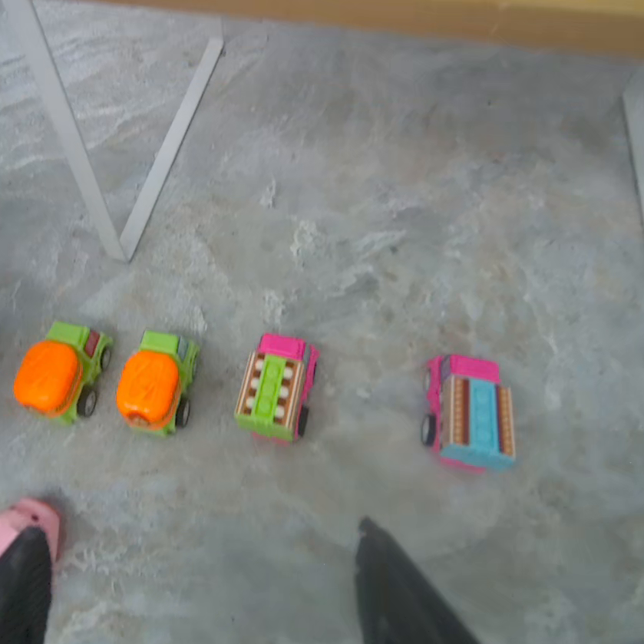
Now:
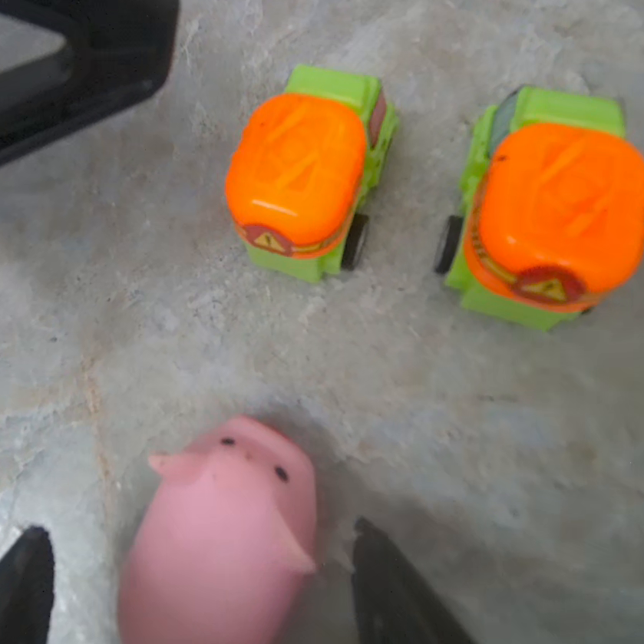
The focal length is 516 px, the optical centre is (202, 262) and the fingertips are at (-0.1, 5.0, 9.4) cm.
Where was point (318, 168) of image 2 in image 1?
[50, 377]
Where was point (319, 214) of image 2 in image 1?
[51, 397]
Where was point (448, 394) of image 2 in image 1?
[129, 473]
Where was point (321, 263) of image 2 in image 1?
[66, 417]
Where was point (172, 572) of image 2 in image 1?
out of view
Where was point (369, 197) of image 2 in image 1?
[96, 379]
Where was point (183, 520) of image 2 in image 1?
out of view
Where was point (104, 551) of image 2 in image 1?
out of view
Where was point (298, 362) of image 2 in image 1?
[61, 468]
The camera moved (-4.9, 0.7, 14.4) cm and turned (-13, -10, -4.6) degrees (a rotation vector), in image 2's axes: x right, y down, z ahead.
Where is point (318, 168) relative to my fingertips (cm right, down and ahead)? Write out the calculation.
Same point in image 1: (50, 377)
Lens distortion: small
With the camera's turn undone = (50, 377) rotated by (13, 10, 4.6) degrees = (143, 248)
Parallax in x = 143 - 318 = -175 px
Pixels from centre = 143 - 202 = -59 px
Depth = (focal length * move right - pixels from centre * move ahead) / parallax = (516 * (-4.9) - (-59) * 14.4) / (-175) = (-2528.4 - (-849.6)) / (-175) = -1678.8 / (-175) = 9.6 cm
Right of the camera ~ 2.2 cm
Down from the camera ~ -1.6 cm
Offset = (right, down, depth) - fingertips = (2.2, -1.6, 9.6) - (-0.1, 5.0, 9.4) = (2.3, -6.6, 0.2) cm
Would the fingertips close on that exact spot? no
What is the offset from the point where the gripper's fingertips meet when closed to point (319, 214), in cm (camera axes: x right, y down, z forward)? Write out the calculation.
Same point in image 1: (51, 397)
Lens distortion: small
With the camera's turn undone = (51, 397) rotated by (13, 10, 4.6) degrees = (143, 266)
Parallax in x = 143 - 319 = -176 px
Pixels from centre = 143 - 202 = -59 px
Depth = (focal length * move right - pixels from centre * move ahead) / parallax = (516 * (-4.9) - (-59) * 14.4) / (-176) = (-2528.4 - (-849.6)) / (-176) = -1678.8 / (-176) = 9.5 cm
Right of the camera = (x - centre x) * depth / focal length = (319 - 202) * 9.5 / 516 = 2.2 cm
Down from the camera = (y - centre y) * depth / focal length = (214 - 262) * 9.5 / 516 = -0.9 cm
Offset = (right, down, depth) - fingertips = (2.2, -0.9, 9.5) - (-0.1, 5.0, 9.4) = (2.3, -5.9, 0.1) cm
Would the fingertips close on that exact spot? no
